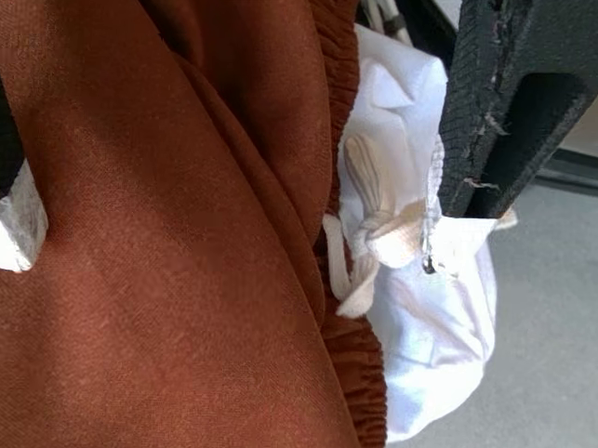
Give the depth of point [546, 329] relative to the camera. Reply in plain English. It's roughly 608 mm from the lens.
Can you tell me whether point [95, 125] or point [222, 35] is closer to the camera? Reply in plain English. Closer: point [95, 125]
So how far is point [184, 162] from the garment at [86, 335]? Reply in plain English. About 41 mm, straight-line.
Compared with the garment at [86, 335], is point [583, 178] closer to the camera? No.
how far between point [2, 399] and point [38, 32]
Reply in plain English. About 71 mm, straight-line.
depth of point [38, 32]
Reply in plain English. I'd estimate 115 mm.
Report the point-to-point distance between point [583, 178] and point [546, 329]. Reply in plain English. Looks like 264 mm.
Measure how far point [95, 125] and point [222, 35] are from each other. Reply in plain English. About 54 mm apart.
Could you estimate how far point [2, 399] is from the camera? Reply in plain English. Roughly 115 mm.
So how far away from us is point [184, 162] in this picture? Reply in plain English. About 129 mm from the camera.
